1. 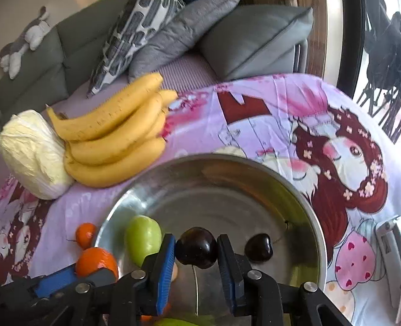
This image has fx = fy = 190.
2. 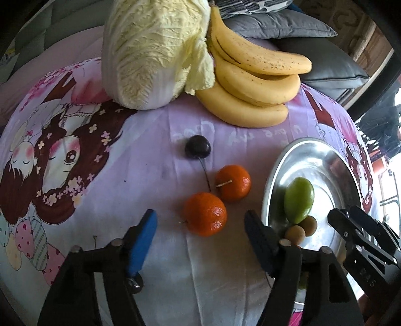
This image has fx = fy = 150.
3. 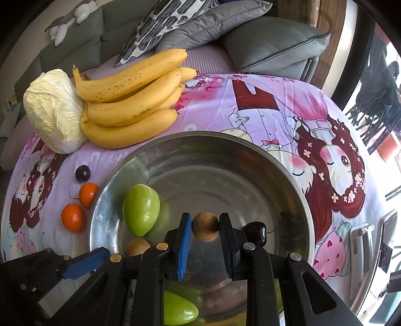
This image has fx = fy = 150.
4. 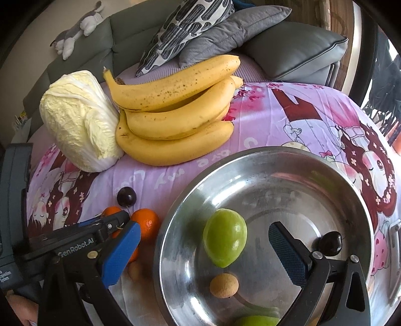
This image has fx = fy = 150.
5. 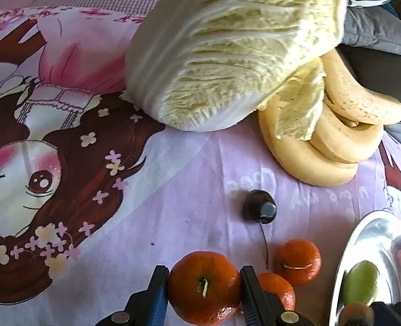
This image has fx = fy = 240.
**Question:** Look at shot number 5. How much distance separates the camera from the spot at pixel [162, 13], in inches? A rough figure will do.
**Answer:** 5

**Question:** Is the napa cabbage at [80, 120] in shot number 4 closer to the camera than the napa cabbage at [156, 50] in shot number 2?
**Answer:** Nope

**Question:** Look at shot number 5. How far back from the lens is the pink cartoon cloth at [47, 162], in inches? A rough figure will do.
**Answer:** 6

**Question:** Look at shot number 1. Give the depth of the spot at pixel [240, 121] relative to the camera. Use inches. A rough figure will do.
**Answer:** 12

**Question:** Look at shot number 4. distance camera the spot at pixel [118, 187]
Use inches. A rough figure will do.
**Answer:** 8

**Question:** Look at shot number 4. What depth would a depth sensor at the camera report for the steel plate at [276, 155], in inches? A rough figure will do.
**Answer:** 6

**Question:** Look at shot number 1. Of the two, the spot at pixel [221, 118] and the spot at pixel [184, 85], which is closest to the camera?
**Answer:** spot at pixel [221, 118]

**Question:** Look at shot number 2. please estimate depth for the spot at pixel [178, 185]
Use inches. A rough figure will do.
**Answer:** 6

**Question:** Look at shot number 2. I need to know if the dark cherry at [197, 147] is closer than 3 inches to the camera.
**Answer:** Nope

